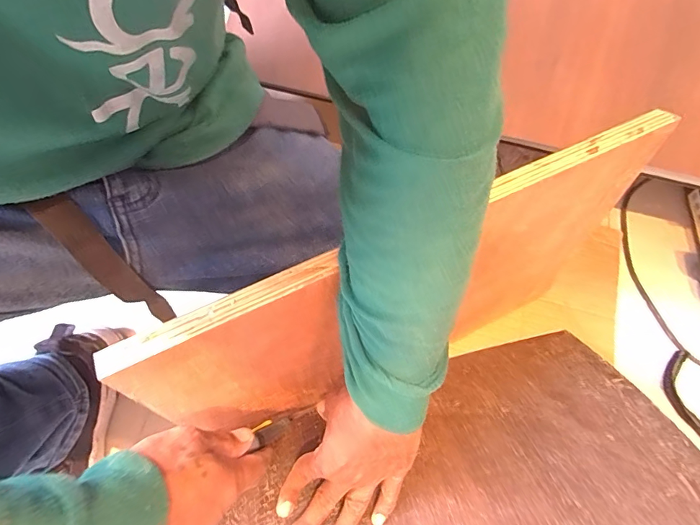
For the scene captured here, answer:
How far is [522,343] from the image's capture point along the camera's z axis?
0.596 meters

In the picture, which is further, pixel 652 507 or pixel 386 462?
pixel 652 507

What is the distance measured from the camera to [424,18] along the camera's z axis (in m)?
0.164

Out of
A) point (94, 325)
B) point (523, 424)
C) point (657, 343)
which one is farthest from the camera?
point (657, 343)

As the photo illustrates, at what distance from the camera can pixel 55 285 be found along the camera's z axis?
0.938 ft

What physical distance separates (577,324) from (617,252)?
14.2cm

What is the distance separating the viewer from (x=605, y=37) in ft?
1.761

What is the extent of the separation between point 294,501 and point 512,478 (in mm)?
219

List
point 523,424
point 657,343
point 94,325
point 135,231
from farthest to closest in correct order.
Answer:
point 657,343 → point 94,325 → point 523,424 → point 135,231

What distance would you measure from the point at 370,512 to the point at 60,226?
1.184ft

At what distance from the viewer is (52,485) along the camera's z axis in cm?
21.6

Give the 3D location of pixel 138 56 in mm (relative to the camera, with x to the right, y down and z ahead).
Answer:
(-110, -107, 215)

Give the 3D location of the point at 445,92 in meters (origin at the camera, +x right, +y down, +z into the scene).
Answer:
(0.040, -0.073, 0.181)

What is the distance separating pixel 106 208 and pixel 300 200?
16.3 cm

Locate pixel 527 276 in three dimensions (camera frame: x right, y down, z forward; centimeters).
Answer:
(21.9, 1.7, 52.8)

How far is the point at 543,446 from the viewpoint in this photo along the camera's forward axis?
451 millimetres

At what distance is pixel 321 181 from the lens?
0.402 metres

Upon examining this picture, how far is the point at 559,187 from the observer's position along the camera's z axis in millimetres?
363

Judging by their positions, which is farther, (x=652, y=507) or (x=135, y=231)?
(x=652, y=507)

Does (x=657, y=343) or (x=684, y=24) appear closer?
(x=684, y=24)

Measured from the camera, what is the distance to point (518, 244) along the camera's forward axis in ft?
1.426

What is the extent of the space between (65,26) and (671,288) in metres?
0.809

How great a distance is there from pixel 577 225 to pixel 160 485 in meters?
0.456
